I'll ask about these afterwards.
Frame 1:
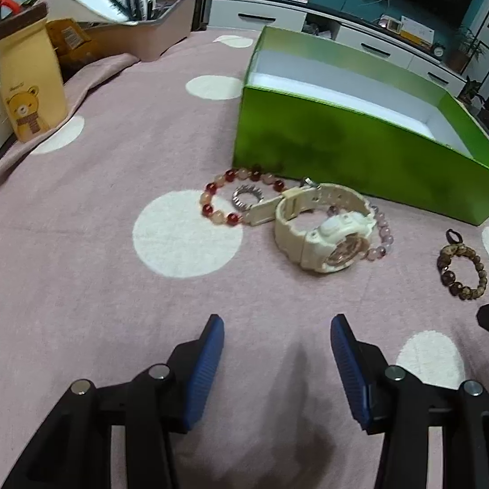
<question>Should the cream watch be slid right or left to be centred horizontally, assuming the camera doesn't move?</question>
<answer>left</answer>
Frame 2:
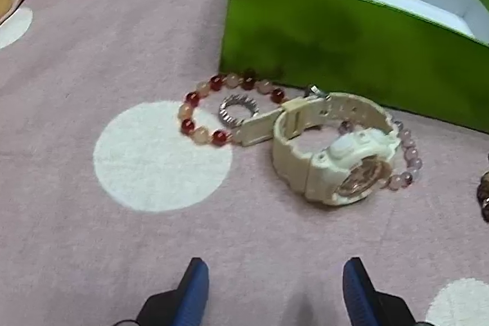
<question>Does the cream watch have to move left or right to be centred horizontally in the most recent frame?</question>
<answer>left</answer>
